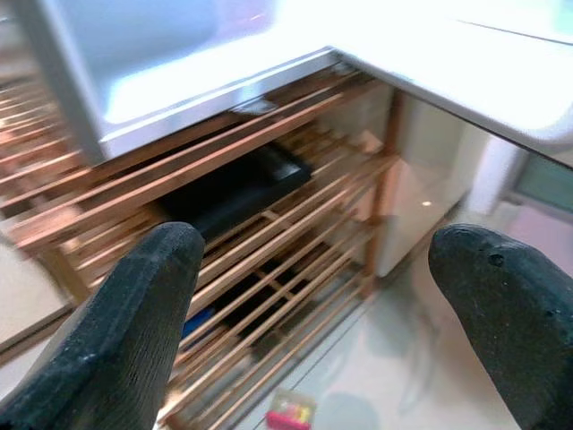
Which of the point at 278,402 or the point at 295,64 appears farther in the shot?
the point at 278,402

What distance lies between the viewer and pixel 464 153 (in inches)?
36.71

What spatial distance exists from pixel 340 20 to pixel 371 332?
0.70 metres

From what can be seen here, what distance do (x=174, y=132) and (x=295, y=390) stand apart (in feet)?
2.13

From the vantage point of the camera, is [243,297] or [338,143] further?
[338,143]

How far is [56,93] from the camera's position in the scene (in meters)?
0.28

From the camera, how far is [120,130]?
328 mm

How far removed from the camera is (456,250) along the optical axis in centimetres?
8.9

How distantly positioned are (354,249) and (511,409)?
72.4cm

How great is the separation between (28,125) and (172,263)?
51.5 centimetres

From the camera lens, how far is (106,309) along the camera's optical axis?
0.06m

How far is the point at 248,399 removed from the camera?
2.448 ft

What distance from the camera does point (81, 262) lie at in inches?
14.20

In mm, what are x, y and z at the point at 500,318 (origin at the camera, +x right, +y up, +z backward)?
(45, -22, -75)

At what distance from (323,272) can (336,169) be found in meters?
0.21

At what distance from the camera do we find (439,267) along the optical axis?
0.321 feet

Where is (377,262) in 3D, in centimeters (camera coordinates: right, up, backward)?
(22.5, -12.8, -89.0)

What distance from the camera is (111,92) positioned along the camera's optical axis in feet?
1.09

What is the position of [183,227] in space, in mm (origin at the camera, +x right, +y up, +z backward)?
(-26, -4, -94)

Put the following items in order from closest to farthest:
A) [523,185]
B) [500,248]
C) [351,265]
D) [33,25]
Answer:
[500,248] → [33,25] → [351,265] → [523,185]

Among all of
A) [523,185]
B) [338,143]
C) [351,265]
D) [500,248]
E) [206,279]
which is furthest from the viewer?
[523,185]

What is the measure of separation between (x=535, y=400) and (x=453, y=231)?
0.04m

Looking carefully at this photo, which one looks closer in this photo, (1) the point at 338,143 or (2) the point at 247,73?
(2) the point at 247,73
